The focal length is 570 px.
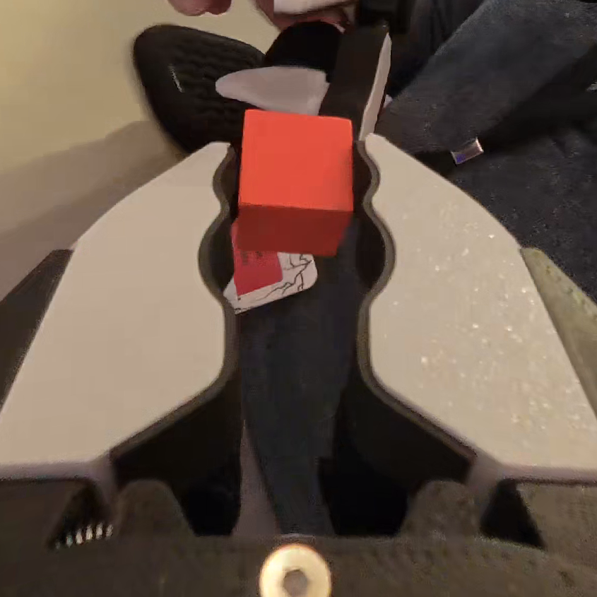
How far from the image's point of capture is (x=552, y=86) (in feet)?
0.93

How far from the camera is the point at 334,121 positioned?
126 millimetres

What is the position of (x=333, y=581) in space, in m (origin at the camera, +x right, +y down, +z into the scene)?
(0.003, 0.023, 0.055)

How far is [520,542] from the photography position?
6.6cm

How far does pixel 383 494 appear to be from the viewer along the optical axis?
305 millimetres

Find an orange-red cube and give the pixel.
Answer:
(296,176)

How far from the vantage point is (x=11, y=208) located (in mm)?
311

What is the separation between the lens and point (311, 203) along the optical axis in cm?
12.0

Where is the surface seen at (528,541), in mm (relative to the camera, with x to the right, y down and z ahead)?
(23, 23, 63)

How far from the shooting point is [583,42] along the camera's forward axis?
0.914 ft

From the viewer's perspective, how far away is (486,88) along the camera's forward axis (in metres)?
0.31
